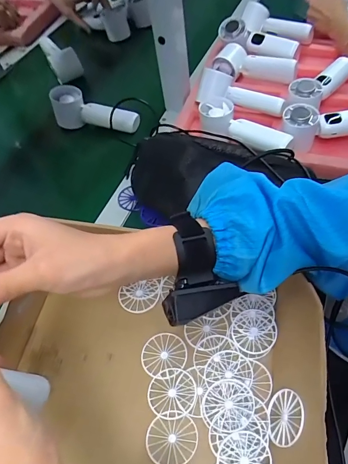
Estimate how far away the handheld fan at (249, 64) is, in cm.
63.5
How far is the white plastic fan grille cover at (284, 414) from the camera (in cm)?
32.8
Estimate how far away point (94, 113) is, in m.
0.584
